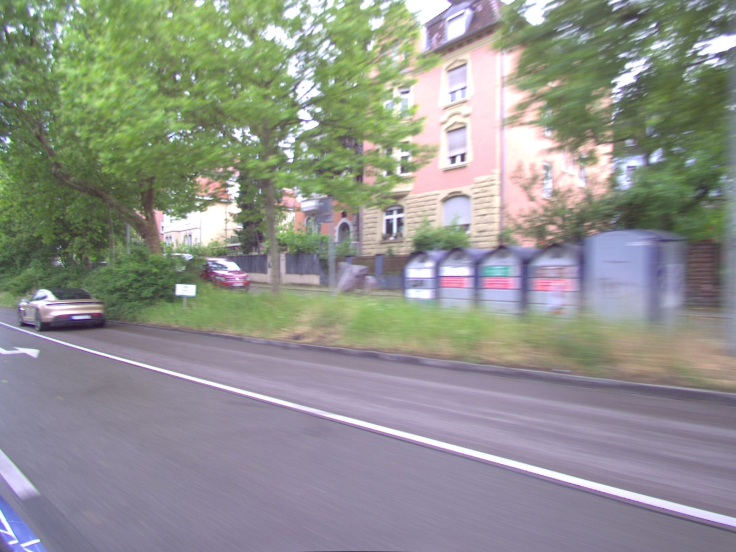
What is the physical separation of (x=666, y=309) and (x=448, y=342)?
320 cm

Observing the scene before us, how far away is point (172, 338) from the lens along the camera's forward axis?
12.5 meters

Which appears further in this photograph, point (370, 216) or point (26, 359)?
point (370, 216)

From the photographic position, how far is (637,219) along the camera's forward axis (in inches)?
620

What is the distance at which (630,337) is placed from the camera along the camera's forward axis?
6.58m

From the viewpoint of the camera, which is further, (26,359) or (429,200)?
(429,200)

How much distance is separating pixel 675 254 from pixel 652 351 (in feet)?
8.01

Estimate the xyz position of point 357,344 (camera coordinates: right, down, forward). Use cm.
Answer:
(-22, 131, 900)

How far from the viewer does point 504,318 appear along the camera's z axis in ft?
27.6

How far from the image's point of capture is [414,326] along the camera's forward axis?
28.9 ft

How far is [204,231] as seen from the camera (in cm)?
5012

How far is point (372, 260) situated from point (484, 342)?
16.3 m

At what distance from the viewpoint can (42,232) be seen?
24.7m

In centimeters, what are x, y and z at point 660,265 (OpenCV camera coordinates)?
(449, -16, 715)

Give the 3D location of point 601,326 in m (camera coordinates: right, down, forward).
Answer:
(3.64, 0.77, 7.26)

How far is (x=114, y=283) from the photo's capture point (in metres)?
17.9

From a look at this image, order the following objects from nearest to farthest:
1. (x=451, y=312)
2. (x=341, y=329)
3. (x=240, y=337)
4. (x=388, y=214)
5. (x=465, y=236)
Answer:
1. (x=451, y=312)
2. (x=341, y=329)
3. (x=240, y=337)
4. (x=465, y=236)
5. (x=388, y=214)

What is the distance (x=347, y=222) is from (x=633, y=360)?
94.7 ft

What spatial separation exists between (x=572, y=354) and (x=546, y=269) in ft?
7.67

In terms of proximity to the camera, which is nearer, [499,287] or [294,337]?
[499,287]

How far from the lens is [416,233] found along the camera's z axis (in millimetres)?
25149

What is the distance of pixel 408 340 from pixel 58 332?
40.2ft

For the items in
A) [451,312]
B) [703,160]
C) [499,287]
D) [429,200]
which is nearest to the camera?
[451,312]
